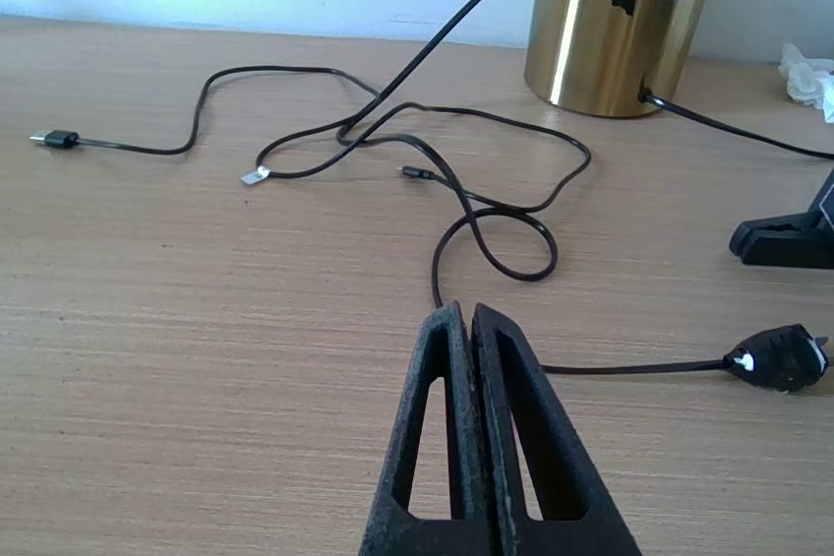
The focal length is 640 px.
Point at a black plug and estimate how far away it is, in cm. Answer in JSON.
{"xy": [781, 360], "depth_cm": 32.3}
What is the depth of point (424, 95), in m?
0.507
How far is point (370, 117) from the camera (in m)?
0.482
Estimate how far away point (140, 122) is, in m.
0.461
